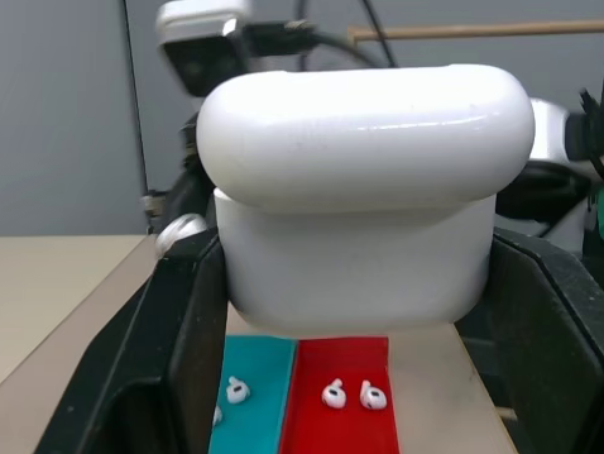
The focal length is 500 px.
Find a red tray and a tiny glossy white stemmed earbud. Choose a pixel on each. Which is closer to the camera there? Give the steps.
Red tray: at (334, 450), depth ~ 30.2 cm
Tiny glossy white stemmed earbud: at (334, 396), depth ~ 34.1 cm
Compare the depths: 30.2 < 34.1
Closer: red tray
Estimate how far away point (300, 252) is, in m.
0.088
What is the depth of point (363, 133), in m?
0.072
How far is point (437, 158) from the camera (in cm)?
7.3
